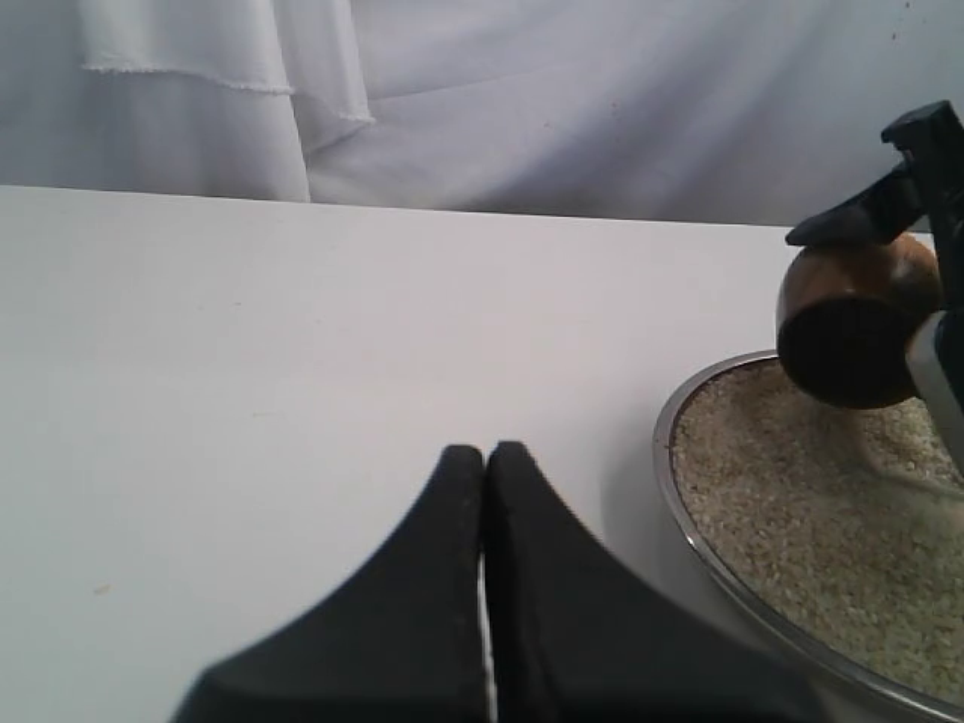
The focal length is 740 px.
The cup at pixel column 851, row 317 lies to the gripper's right.
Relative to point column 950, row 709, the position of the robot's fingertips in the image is higher.
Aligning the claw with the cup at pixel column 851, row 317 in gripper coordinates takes 0.166 metres right and 0.041 metres down.
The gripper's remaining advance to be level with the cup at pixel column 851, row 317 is 0.215 metres.
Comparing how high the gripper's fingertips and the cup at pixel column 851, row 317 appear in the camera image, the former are lower.
